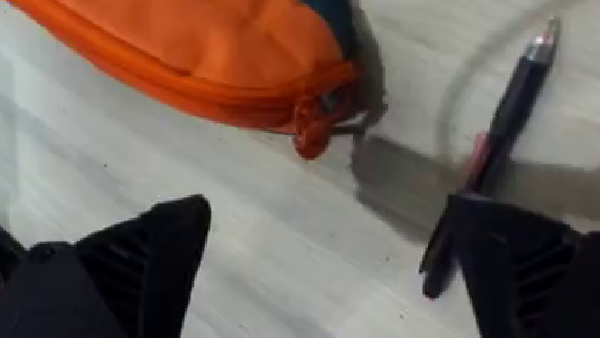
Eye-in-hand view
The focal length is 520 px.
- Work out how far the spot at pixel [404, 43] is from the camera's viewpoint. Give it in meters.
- 0.246 m
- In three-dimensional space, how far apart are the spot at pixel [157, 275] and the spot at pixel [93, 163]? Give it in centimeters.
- 29.8 cm
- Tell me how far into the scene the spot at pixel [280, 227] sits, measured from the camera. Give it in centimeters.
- 32.4 cm
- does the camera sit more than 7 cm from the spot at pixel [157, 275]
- yep
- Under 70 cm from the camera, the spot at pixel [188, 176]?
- yep
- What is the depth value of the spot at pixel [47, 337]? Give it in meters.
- 0.118 m
